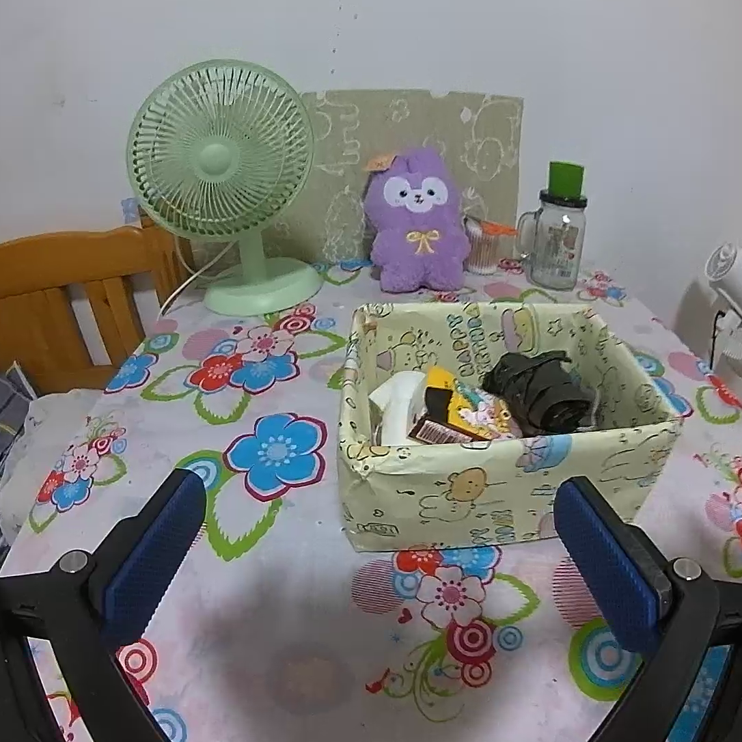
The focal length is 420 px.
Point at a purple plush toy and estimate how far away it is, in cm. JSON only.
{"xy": [417, 238], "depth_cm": 54.3}
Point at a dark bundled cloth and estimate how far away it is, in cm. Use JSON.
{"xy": [537, 392], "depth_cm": 24.5}
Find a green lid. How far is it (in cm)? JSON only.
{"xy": [566, 180], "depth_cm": 50.1}
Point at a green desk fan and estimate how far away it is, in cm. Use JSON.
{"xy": [223, 177], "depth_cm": 39.4}
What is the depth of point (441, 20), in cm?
48.4
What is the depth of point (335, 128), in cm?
57.7
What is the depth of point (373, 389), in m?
0.309
